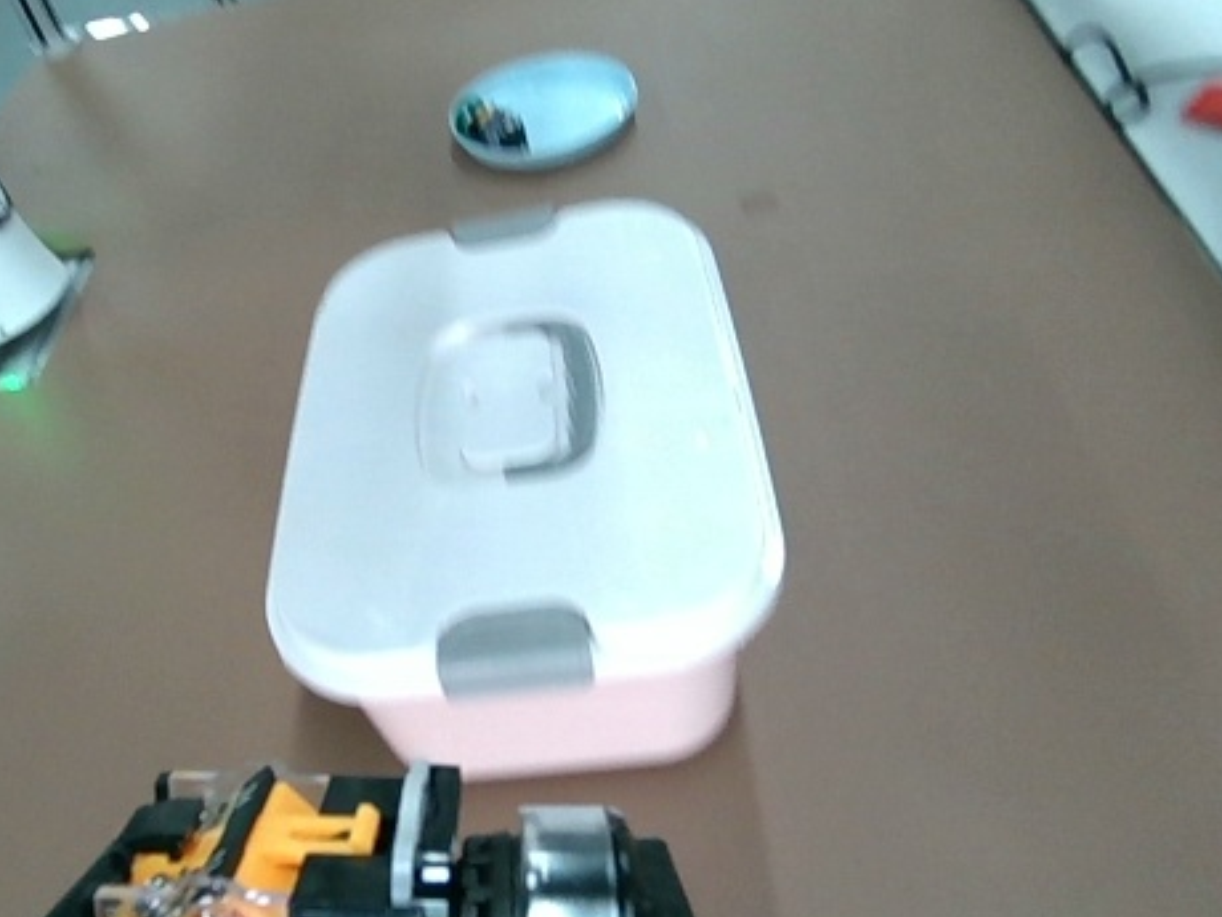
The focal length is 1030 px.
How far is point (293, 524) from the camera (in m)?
0.507
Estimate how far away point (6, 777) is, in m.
0.634
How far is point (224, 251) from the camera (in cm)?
98.8
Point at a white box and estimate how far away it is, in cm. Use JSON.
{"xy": [524, 564], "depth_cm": 46.1}
